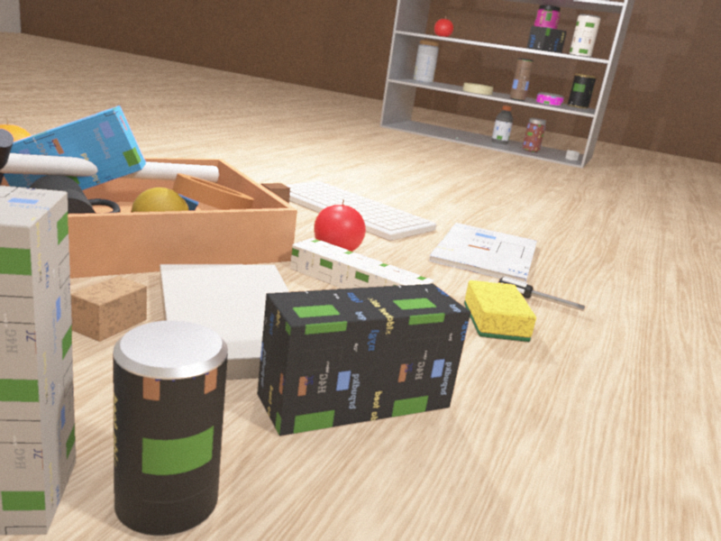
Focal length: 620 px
The distance of the can at (168,426) from the box at (347,267) is about 17.7 in.
The distance of the book at (485,252) from the point at (219,258) is about 16.8 in.
The distance of the point at (333,262) from the point at (45,244) is about 18.9 in.
The distance of the point at (155,431) from the point at (81,274) is about 17.0 in.
The distance of the point at (44,490) from the point at (81,321) is about 10.2 in.
